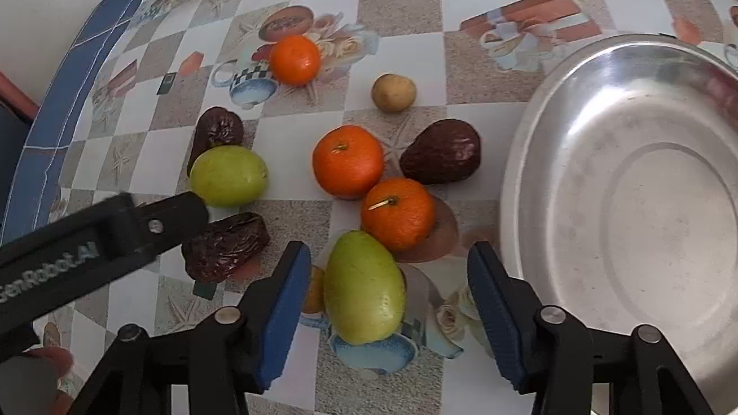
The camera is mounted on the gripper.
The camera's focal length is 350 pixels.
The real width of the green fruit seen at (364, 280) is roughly 38 mm.
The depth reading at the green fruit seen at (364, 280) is 146 mm.
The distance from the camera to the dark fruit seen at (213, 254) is 174 mm.
